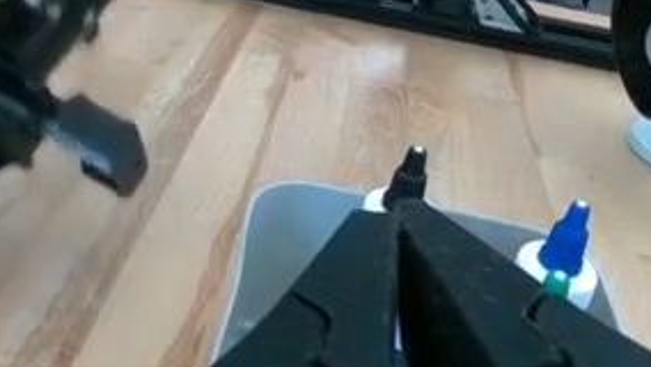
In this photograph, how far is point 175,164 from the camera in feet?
1.453

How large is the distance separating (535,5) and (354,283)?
0.793 meters

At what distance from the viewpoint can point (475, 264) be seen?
3.28 inches

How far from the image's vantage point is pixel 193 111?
50.0 cm

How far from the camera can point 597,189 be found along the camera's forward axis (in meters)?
0.509

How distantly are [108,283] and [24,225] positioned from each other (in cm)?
6.1

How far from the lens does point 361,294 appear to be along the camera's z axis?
0.076 metres

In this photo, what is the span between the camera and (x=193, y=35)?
0.607 m

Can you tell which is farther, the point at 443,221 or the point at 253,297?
the point at 253,297

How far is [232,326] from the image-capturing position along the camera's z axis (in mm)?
270

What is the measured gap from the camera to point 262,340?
0.218 ft

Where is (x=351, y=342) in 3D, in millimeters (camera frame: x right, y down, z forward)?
(2, 14, 66)

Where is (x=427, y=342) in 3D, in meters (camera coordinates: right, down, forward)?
(0.012, 0.018, 0.088)

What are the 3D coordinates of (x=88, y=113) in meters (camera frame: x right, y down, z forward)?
(-0.097, -0.029, 0.302)

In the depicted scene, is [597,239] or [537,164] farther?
[537,164]

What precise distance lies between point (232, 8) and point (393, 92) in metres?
0.190

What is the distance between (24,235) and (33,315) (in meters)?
0.056

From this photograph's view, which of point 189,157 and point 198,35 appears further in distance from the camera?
point 198,35

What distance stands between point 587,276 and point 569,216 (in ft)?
0.078

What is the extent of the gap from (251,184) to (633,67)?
313mm

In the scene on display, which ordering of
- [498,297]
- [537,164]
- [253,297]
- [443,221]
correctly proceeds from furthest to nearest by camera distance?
[537,164]
[253,297]
[443,221]
[498,297]

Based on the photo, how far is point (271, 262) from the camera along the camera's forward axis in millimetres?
304

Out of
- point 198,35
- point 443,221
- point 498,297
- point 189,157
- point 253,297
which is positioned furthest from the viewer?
point 198,35
